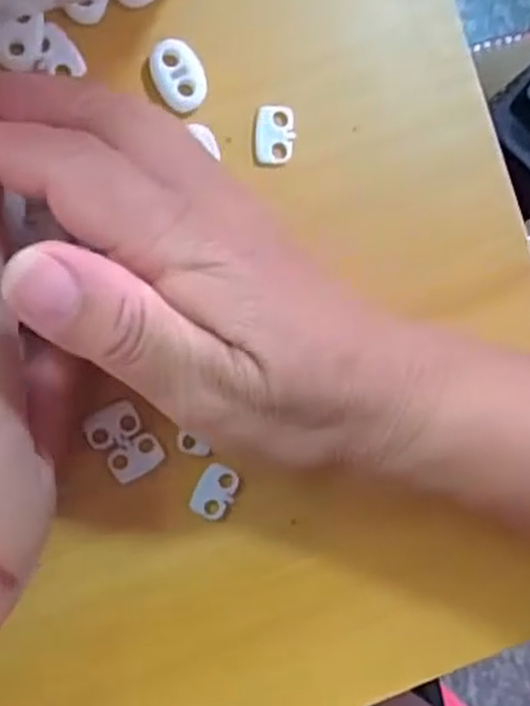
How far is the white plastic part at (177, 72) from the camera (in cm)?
25.7
